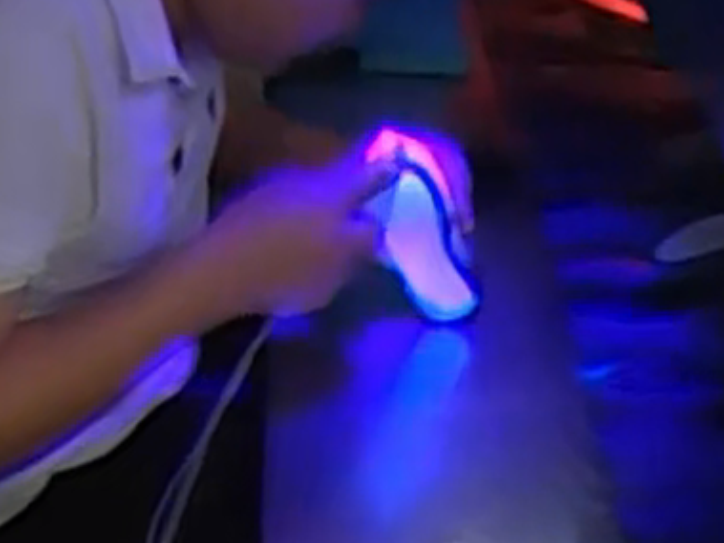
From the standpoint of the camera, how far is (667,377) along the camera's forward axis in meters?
1.236

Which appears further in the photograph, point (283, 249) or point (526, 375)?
point (526, 375)

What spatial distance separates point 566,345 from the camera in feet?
4.107

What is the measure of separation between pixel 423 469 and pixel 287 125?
36.8 cm

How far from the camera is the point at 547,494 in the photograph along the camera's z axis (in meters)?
1.044

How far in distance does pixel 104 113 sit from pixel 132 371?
0.180 metres

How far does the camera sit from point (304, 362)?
113.0cm

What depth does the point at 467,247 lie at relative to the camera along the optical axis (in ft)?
3.742

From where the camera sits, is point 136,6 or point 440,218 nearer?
point 136,6

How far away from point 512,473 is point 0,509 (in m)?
0.356

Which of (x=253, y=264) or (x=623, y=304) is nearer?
(x=253, y=264)

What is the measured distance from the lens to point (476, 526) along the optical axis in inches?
39.74

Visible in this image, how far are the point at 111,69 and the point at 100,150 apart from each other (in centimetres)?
5.2

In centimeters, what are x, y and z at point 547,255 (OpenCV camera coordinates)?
(17.7, -1.5, 141.7)

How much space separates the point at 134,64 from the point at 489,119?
811 mm

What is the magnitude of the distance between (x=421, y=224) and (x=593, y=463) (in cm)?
21.3

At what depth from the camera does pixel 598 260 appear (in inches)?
54.74

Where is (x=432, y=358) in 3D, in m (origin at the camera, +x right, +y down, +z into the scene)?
(0.056, 0.068, 1.172)

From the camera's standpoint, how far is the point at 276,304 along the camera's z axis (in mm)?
1009

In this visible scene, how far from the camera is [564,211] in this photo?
1444 millimetres

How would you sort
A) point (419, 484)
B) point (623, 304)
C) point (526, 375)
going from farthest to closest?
point (623, 304) > point (526, 375) > point (419, 484)

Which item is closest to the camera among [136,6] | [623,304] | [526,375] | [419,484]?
[136,6]

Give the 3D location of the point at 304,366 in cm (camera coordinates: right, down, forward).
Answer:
(-4.2, 7.0, 112.5)
